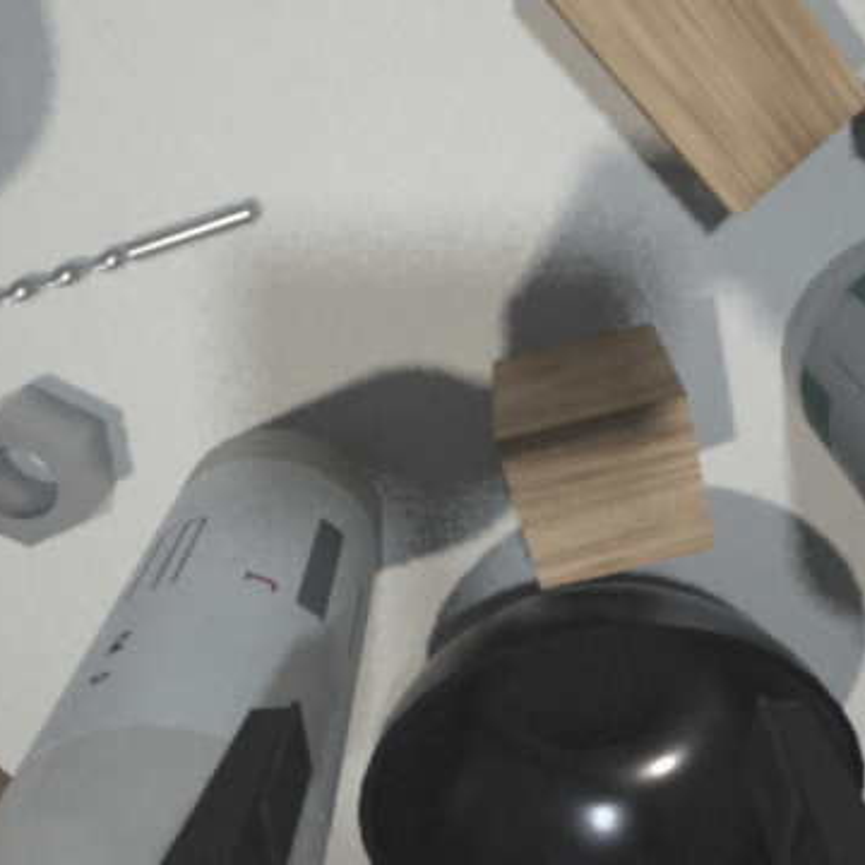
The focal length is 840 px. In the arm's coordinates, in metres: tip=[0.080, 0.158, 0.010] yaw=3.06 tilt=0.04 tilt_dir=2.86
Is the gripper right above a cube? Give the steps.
Cube: pixel (599, 455)
Where the gripper would land: (512, 480)
Gap right in the picture ≈ 0.018 m
Gap up in the picture ≈ 0.005 m
Picture right, in the arm's axes = (cos(yaw), sin(yaw)) = (cos(3.06), sin(3.06)) = (-0.997, 0.082)
Picture up, in the arm's axes = (-sin(yaw), cos(yaw)) = (-0.082, -0.997)
Move = gap right · picture right + gap up · picture up = 0.018 · (-0.997, 0.082) + 0.005 · (-0.082, -0.997) = (-0.018, -0.004) m
Goal = tip + move = (0.080, 0.158) + (-0.018, -0.004) = (0.062, 0.154) m
Distance to move = √((-0.018)² + (-0.004)²) = 0.018 m
Lined up (within 0.02 m)? 0.018 < 0.02, so yes
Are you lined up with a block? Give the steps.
Block: pixel (724, 82)
Where the gripper would land: (512, 480)
Gap right in the picture ≈ 0.040 m
Gap up in the picture ≈ 0.076 m
Picture right, in the arm's axes = (cos(yaw), sin(yaw)) = (cos(3.06), sin(3.06)) = (-0.997, 0.082)
Picture up, in the arm's axes = (-sin(yaw), cos(yaw)) = (-0.082, -0.997)
Move = gap right · picture right + gap up · picture up = 0.040 · (-0.997, 0.082) + 0.076 · (-0.082, -0.997) = (-0.046, -0.072) m
Goal = tip + move = (0.080, 0.158) + (-0.046, -0.072) = (0.034, 0.086) m
Distance to move = √((-0.046)² + (-0.072)²) = 0.085 m
Lined up (within 0.02 m)? 0.085 ≥ 0.02, so no
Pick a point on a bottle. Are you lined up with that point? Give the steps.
Bottle: pixel (207, 654)
Where the gripper would land: (512, 480)
Gap right in the picture ≈ -0.053 m
Gap up in the picture ≈ -0.008 m
Picture right, in the arm's axes = (cos(yaw), sin(yaw)) = (cos(3.06), sin(3.06)) = (-0.997, 0.082)
Picture up, in the arm's axes = (-sin(yaw), cos(yaw)) = (-0.082, -0.997)
Move = gap right · picture right + gap up · picture up = -0.053 · (-0.997, 0.082) + (-0.008) · (-0.082, -0.997) = (0.053, 0.004) m
Goal = tip + move = (0.080, 0.158) + (0.053, 0.004) = (0.133, 0.162) m
Distance to move = √(0.053² + 0.004²) = 0.053 m
Lined up (within 0.02 m)? 0.053 ≥ 0.02, so no
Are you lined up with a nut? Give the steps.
Nut: pixel (10, 488)
Where the gripper would land: (512, 480)
Gap right in the picture ≈ -0.125 m
Gap up in the picture ≈ -0.018 m
Picture right, in the arm's axes = (cos(yaw), sin(yaw)) = (cos(3.06), sin(3.06)) = (-0.997, 0.082)
Picture up, in the arm's axes = (-sin(yaw), cos(yaw)) = (-0.082, -0.997)
Move = gap right · picture right + gap up · picture up = -0.125 · (-0.997, 0.082) + (-0.018) · (-0.082, -0.997) = (0.126, 0.008) m
Goal = tip + move = (0.080, 0.158) + (0.126, 0.008) = (0.206, 0.166) m
Distance to move = √(0.126² + 0.008²) = 0.126 m
Lined up (within 0.02 m)? 0.126 ≥ 0.02, so no
